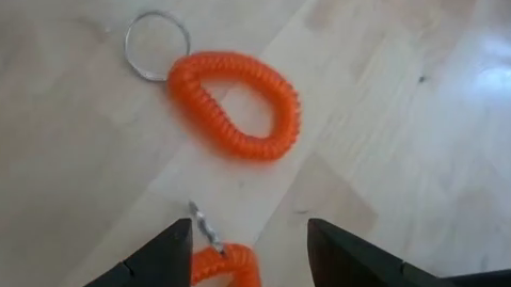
Input: What lateral offset do the fingertips have to make up to be aligned with the orange coil @ (227, 65)? Use cm. Leave out the unit. Count right as positive.
Output: -0.6
Input: Does pointing the jaws straight at the orange coil @ (227, 65) require an upward or a downward shift in the gripper camera image?
Output: up
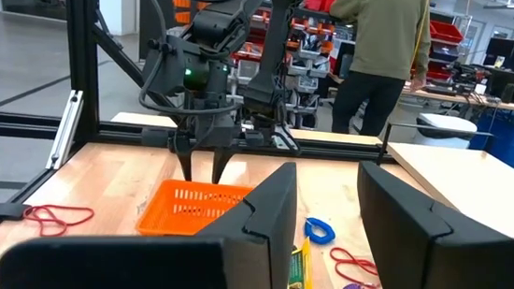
Input: What lateral offset do the fingertips have to make up to be aligned with the orange tray @ (188, 204)? Use cm. Leave out the unit. Positive means right.
Output: -17.3
Input: Does pointing the jaws straight at the orange tray @ (188, 204) require an upward or a downward shift in the gripper camera image?
Output: down
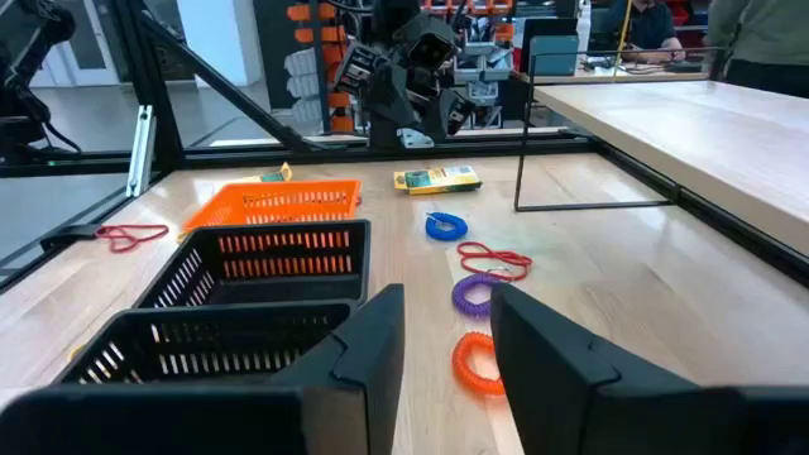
Input: What lateral offset do the fingertips have to make up to be aligned with the purple coil @ (478, 310)? Use cm. Leave out the unit. Count right as positive.
Output: +4.7
Input: Does pointing the jaws straight at the purple coil @ (478, 310) require an upward or a downward shift in the gripper camera image?
Output: down
